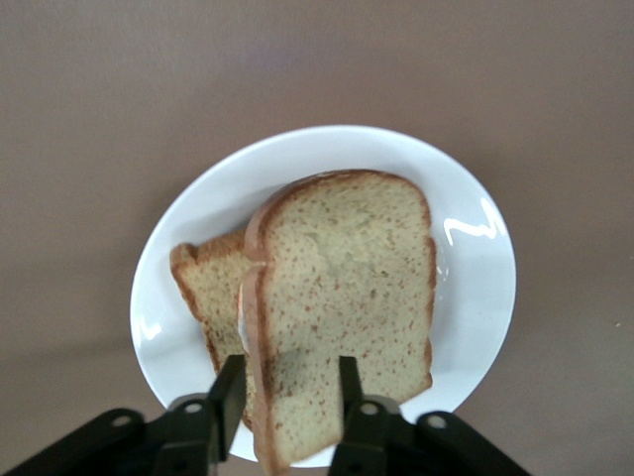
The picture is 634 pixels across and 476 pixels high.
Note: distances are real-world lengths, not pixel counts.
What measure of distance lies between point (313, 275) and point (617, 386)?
0.319 metres

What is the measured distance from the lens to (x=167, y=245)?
196 mm

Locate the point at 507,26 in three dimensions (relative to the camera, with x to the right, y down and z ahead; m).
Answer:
(0.106, -0.121, 0.215)

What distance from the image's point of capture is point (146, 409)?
265 mm

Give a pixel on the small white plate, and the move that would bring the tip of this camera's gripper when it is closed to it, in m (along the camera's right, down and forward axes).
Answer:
(475, 288), offset (0.109, -0.029, 0.076)

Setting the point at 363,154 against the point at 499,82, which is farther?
the point at 499,82

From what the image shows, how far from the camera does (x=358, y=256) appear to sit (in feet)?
0.630

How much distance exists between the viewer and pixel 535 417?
1.073ft

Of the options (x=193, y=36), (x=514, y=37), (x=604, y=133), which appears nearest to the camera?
(x=193, y=36)

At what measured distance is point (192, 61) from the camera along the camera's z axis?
198mm

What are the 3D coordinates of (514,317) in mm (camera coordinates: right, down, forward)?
(147, 59, 287)

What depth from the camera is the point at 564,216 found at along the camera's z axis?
0.263 metres

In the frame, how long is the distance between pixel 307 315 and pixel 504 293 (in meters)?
0.132

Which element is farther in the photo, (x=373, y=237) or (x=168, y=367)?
(x=168, y=367)

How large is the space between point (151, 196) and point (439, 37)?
18.5 centimetres

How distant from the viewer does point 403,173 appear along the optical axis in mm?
205

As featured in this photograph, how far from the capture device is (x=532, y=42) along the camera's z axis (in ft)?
0.720

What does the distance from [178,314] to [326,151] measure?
0.119 meters
